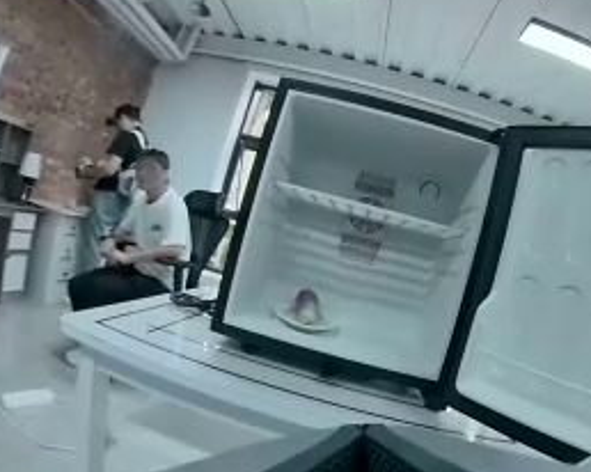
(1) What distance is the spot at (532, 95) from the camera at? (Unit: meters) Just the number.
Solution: 2.73
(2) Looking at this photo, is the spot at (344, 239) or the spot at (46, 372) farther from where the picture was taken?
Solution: spot at (46, 372)
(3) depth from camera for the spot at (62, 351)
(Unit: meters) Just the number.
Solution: 1.89
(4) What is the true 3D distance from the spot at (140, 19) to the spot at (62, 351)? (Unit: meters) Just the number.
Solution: 2.88
